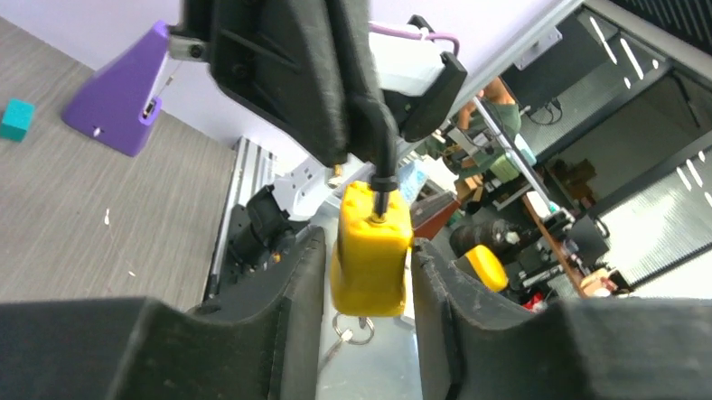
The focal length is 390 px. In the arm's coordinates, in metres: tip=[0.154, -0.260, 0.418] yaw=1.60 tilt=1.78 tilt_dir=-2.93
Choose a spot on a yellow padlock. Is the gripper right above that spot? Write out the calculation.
Yellow padlock: pixel (374, 240)
Going straight down, the gripper lands at: (370, 240)
Error right in the picture ≈ -0.007 m
Error up in the picture ≈ -0.015 m
Picture right, in the arm's axes = (cos(yaw), sin(yaw)) = (cos(1.60), sin(1.60)) = (-0.029, 1.000)
Picture up, in the arm's axes = (-sin(yaw), cos(yaw)) = (-1.000, -0.029)
Move = error right · picture right + error up · picture up = -0.007 · (-0.029, 1.000) + (-0.015) · (-1.000, -0.029) = (0.015, -0.007) m
New position = tip + move = (0.154, -0.260) + (0.015, -0.007) = (0.169, -0.267) m
Length of the move = √(0.015² + (-0.007)²) = 0.017 m
Lined up (within 0.02 m)? 0.017 < 0.02, so yes
